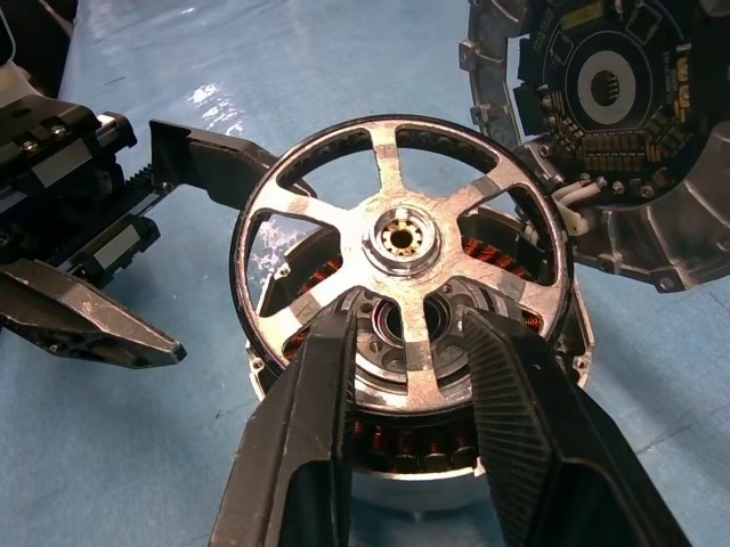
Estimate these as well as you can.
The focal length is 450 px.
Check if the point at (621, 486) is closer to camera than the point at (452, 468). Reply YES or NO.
YES
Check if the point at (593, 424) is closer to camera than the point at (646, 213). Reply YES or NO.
YES
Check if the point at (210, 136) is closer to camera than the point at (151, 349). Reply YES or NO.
NO
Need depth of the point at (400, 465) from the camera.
98 millimeters
